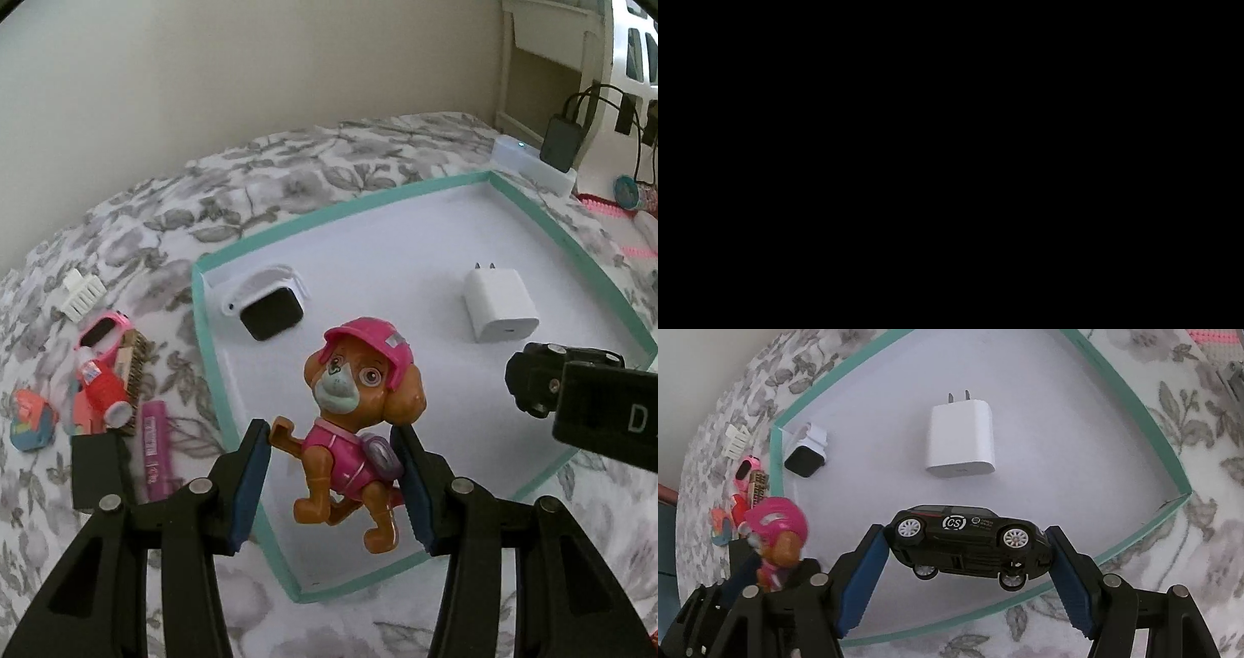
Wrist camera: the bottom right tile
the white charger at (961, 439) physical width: 4.1 centimetres
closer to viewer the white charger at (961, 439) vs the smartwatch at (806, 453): the white charger
